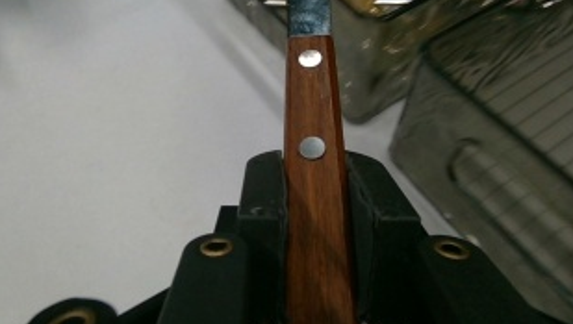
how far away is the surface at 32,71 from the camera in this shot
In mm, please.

264 millimeters

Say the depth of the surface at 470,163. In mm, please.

161 millimeters

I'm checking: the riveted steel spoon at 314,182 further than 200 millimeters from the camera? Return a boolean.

false

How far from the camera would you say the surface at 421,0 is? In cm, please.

16.9 centimeters

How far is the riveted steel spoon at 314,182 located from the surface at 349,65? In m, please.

0.123 meters

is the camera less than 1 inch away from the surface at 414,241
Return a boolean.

false

